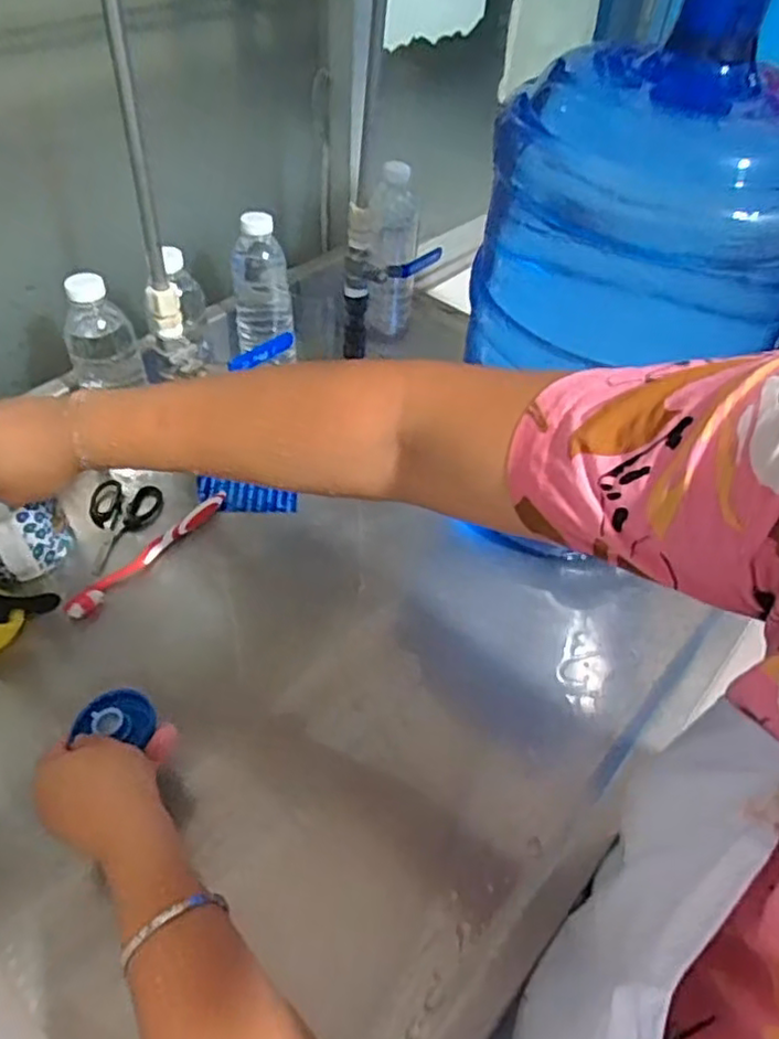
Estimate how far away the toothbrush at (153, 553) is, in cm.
65.5
